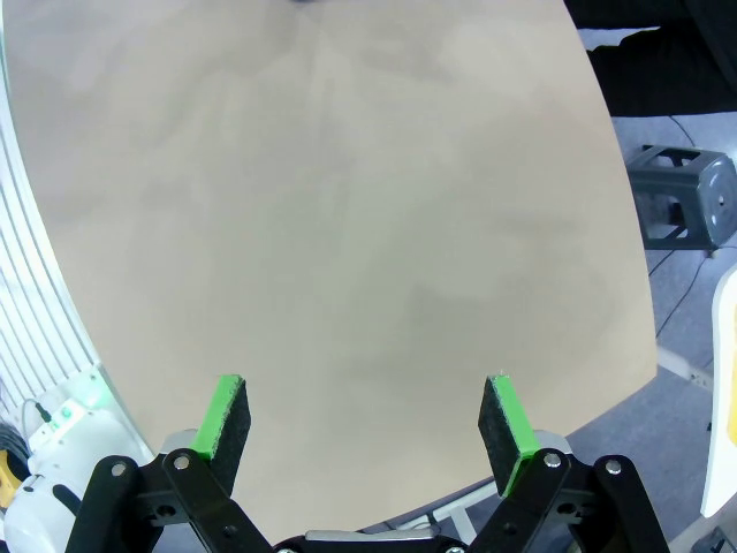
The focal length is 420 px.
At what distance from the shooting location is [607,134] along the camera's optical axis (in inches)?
15.16

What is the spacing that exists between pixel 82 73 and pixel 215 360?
0.323 meters

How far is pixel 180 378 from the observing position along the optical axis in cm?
37.4

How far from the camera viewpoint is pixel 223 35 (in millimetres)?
319

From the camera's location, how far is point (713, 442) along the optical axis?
0.522 m

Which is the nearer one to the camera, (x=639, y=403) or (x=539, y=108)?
(x=539, y=108)

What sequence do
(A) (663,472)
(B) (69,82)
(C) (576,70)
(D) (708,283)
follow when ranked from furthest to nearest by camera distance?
(A) (663,472), (D) (708,283), (C) (576,70), (B) (69,82)

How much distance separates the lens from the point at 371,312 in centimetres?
38.7

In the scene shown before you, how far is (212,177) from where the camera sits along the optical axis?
344mm

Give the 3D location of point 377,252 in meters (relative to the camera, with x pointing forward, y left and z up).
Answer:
(0.377, -0.005, 0.029)

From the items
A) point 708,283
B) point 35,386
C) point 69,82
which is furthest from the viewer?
point 708,283

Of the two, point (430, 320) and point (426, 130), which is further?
point (430, 320)

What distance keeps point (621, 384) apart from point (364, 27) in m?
0.501

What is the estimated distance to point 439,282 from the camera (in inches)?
15.38

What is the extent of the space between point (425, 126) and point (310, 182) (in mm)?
117

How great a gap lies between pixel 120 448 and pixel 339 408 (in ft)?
1.062

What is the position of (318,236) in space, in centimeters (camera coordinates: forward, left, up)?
(36.7, 4.7, 4.3)

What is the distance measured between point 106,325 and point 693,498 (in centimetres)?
303.3

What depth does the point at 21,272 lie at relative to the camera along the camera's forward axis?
0.447m

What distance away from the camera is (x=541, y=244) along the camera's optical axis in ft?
1.306

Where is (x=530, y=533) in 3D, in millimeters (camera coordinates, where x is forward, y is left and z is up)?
(67, -31, -49)

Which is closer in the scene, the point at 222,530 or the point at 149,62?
the point at 222,530
